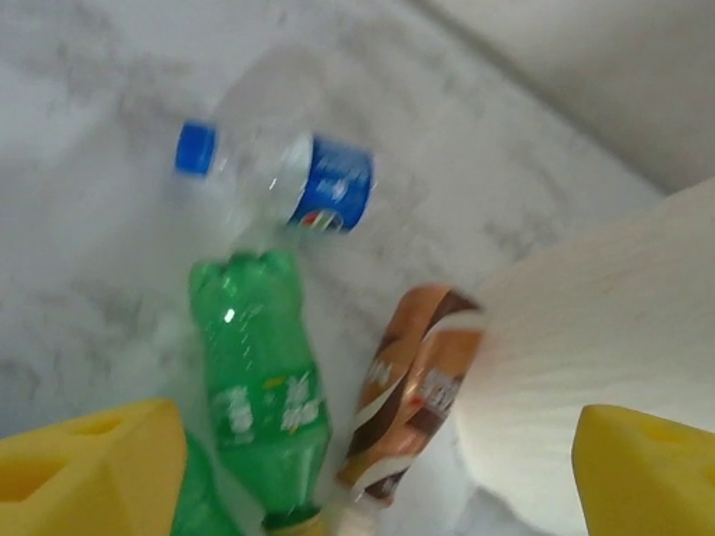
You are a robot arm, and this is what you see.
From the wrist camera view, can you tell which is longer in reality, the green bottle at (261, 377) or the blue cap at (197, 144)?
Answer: The green bottle.
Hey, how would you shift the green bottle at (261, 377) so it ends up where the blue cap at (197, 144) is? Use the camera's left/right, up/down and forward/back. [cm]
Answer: Left by 4.4 centimetres, up by 12.4 centimetres, forward by 3.7 centimetres.
